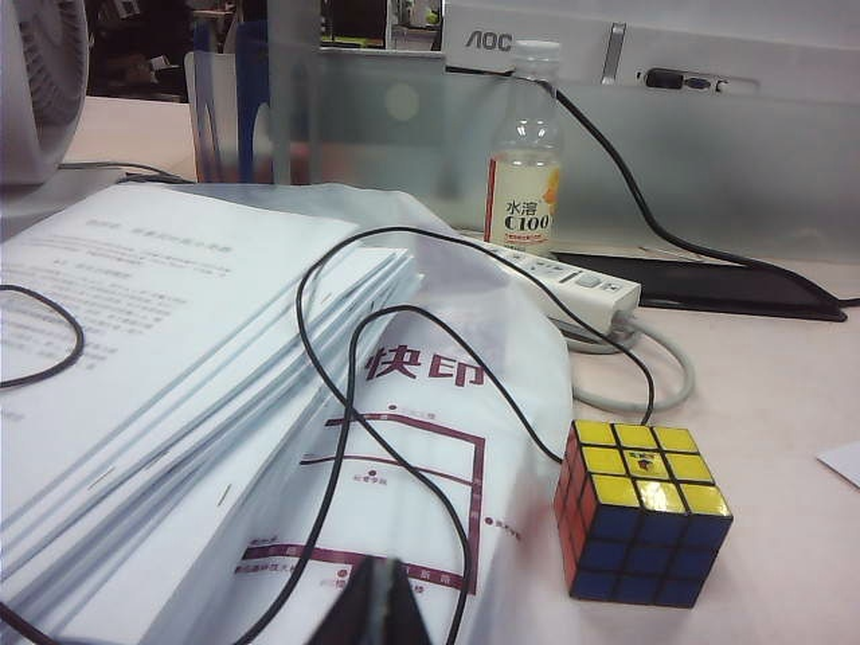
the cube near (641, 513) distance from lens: 249 mm
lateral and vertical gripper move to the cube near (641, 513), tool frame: right 89 mm, down 109 mm
